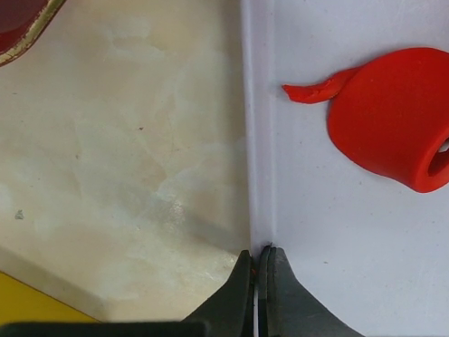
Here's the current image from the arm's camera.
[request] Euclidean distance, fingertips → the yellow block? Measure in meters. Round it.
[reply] 0.10m
